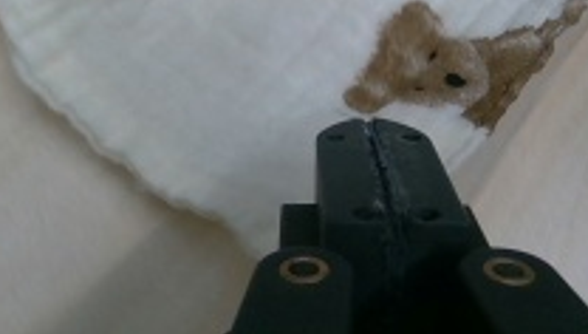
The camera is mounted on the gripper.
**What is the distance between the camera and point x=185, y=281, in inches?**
5.3 inches

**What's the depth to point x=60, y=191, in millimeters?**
136 millimeters

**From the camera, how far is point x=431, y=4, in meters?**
0.163 meters

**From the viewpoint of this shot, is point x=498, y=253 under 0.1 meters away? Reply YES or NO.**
YES

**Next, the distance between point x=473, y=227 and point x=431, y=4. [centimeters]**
9.6 centimeters

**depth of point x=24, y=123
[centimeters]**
14.0 centimeters

